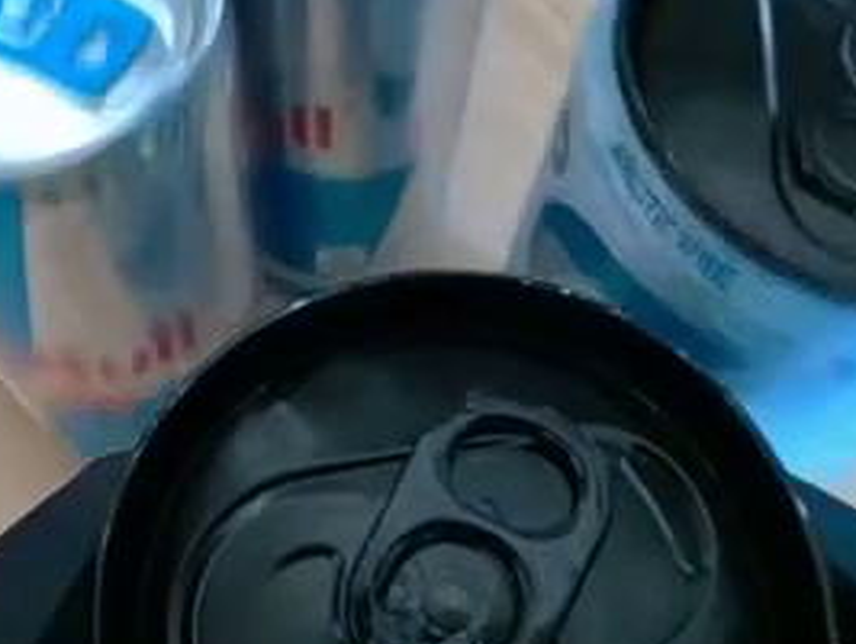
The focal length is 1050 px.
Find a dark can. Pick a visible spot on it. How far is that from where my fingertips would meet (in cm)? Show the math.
Where the fingertips would meet: pixel (413, 522), depth: about 10.9 cm
Dark can: pixel (465, 613), depth: about 8.1 cm
Forward = object depth - fingertip depth = 8.1 - 10.9 = -2.8 cm
Right of the fingertips: about 0.1 cm
Down from the fingertips: about 0.2 cm
Straight-line distance = sqrt(forward^2 + right^2 + down^2) = sqrt((-2.8)^2 + 0.1^2 + 0.2^2) = 2.8 cm
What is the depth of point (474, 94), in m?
0.29
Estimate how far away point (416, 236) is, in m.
0.23
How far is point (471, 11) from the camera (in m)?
0.17
